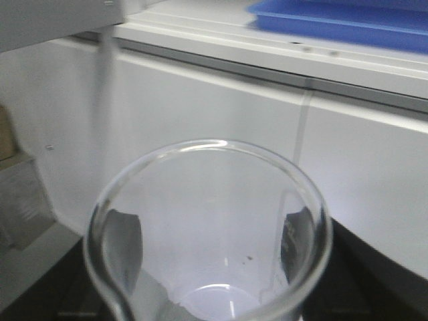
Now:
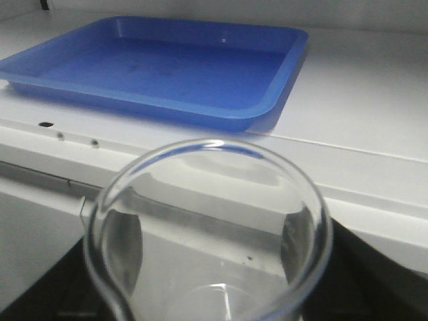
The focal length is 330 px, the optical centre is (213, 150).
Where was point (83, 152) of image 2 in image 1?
[326, 58]
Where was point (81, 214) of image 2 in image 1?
[312, 102]
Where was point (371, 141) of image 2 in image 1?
out of view
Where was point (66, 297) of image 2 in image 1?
on the gripper
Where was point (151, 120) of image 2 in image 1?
[367, 44]
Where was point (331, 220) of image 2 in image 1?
on the gripper
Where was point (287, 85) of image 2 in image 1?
out of view
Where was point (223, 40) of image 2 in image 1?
[398, 3]
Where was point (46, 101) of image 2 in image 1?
[283, 32]
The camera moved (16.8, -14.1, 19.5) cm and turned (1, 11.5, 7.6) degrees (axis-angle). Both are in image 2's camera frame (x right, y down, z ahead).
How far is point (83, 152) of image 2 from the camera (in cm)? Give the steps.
Same point in image 1: (326, 58)
Lens distortion: small
Corrected for the turn = (326, 58) rotated by (-1, -11.5, -7.6) degrees = (244, 59)
Shift in x = 244 − 83 = 161 px
Pixels from centre = 244 − 213 = 31 px
Depth = (focal length × move right − pixels from centre × move ahead) / shift = (330 × 16.8 − 31 × 19.5) / 161 = (5544 − 604.5) / 161 = 4939.5 / 161 = 30.7 cm
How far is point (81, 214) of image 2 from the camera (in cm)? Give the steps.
Same point in image 1: (312, 102)
Lens distortion: small
Corrected for the turn = (312, 102) rotated by (-1, -11.5, -7.6) degrees = (237, 102)
Shift in x = 237 − 81 = 156 px
Pixels from centre = 237 − 213 = 24 px
Depth = (focal length × move right − pixels from centre × move ahead) / shift = (330 × 16.8 − 24 × 19.5) / 156 = (5544 − 468) / 156 = 5076 / 156 = 32.5 cm
